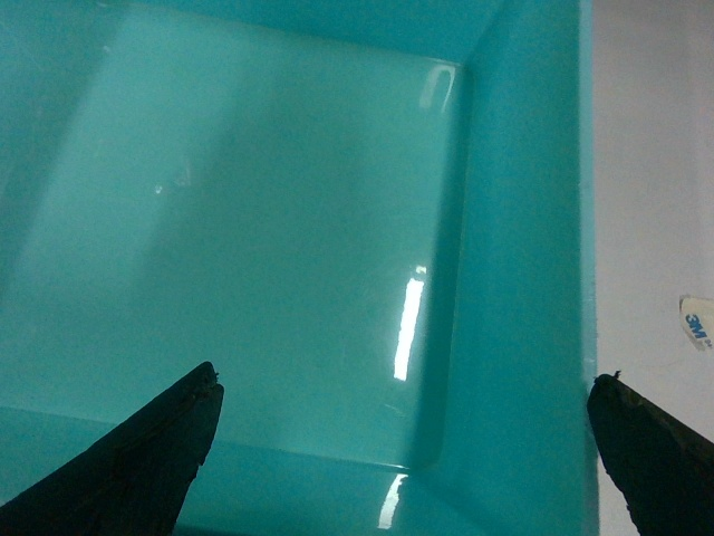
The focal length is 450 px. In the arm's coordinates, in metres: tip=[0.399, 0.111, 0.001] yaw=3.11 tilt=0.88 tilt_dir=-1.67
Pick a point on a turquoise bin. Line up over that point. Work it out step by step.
Turquoise bin: at (328, 200)
Spot straight below the gripper: (366, 408)
Offset right in the picture ≈ -0.021 m
Offset up in the picture ≈ 0.102 m
Picture right, in the arm's axes = (cos(yaw), sin(yaw)) = (cos(3.11), sin(3.11)) = (-1.000, 0.032)
Picture up, in the arm's axes = (-sin(yaw), cos(yaw)) = (-0.032, -1.000)
Move = offset right × picture right + offset up × picture up = -0.021 × (-1.000, 0.032) + 0.102 × (-0.032, -1.000) = (0.018, -0.103) m
Goal = tip + move = (0.399, 0.111) + (0.018, -0.103) = (0.417, 0.008) m
Length of the move = √(0.018² + (-0.103)²) = 0.105 m
Already lined up (within 0.02 m)? 0.105 ≥ 0.02, so no
